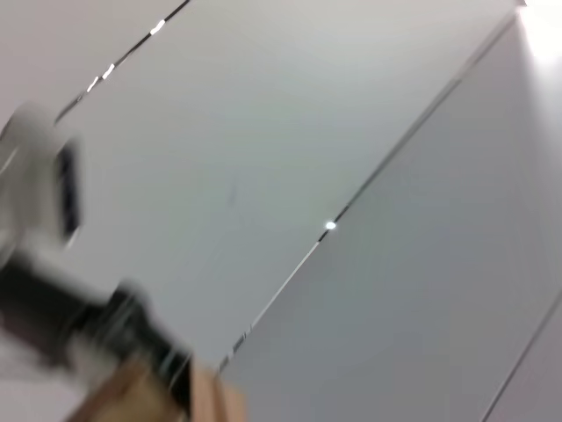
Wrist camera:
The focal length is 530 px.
Does the spot at (443, 344) or the spot at (306, 274) sit farther from the camera?
Probably the spot at (306, 274).
Are the camera and the spot at (187, 324) separated by more than 1000 mm?
No.
How far is it from the spot at (443, 344) over to the spot at (256, 331)? (Unit: millimetres)
They're about 313 mm apart.
What's the camera depth reading for the spot at (256, 331)? (Unit: millimetres)
It's roughly 880 mm from the lens.
Out of the spot at (385, 361) and the spot at (501, 128), which one is the farther away?
My answer is the spot at (501, 128).
